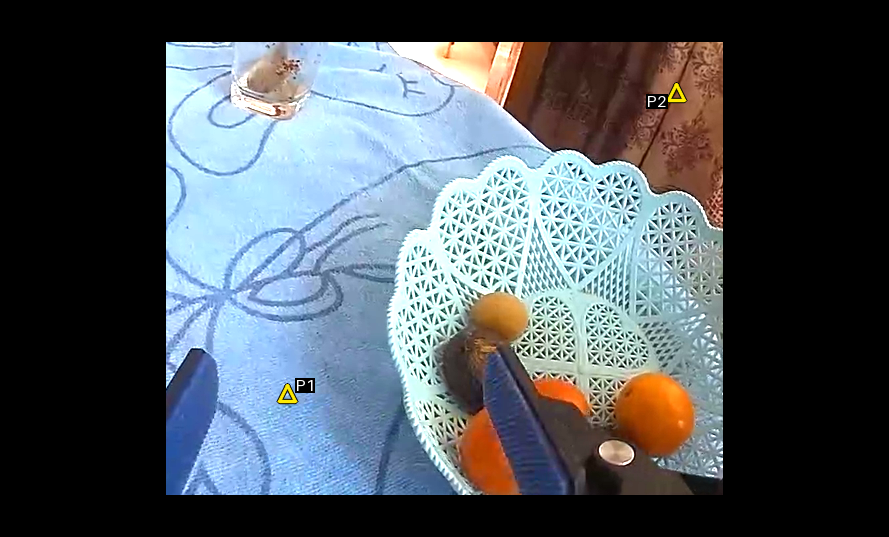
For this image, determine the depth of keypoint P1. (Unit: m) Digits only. 0.203
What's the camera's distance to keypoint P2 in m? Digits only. 0.765
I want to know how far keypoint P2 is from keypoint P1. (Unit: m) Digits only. 0.822
